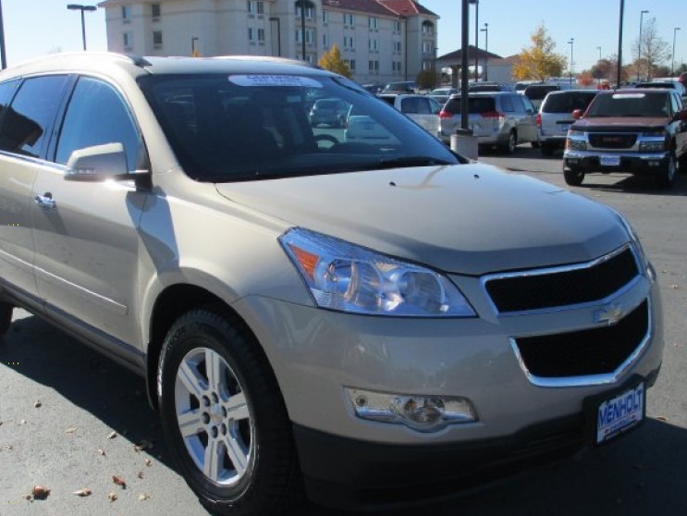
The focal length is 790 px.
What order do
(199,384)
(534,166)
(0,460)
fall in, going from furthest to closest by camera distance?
(534,166) > (0,460) > (199,384)

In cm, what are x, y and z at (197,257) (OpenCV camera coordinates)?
(-58, 0, 314)

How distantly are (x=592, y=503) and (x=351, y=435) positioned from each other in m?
1.37

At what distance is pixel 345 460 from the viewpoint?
271 cm

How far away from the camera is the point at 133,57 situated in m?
4.13

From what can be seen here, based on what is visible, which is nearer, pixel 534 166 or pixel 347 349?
pixel 347 349

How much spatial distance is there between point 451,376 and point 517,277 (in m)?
0.44

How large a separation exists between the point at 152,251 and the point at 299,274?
35.9 inches

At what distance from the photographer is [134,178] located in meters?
3.51

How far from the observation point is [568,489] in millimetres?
3594

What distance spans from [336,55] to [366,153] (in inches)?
3014

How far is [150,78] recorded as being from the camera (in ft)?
12.9

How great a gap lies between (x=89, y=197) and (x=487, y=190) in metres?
1.93

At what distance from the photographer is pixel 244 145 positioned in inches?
149

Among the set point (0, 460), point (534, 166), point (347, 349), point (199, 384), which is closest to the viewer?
point (347, 349)

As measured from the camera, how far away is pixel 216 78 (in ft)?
13.6

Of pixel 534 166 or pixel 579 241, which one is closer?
pixel 579 241

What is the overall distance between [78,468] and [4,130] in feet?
7.77

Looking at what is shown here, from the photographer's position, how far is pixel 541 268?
286 centimetres

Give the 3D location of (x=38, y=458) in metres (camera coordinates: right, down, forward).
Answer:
(-1.51, 0.99, 3.86)

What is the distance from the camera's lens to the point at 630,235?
3.51 m

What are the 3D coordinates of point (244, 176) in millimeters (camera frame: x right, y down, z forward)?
(-440, -363, 3502)

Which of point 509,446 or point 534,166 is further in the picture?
point 534,166
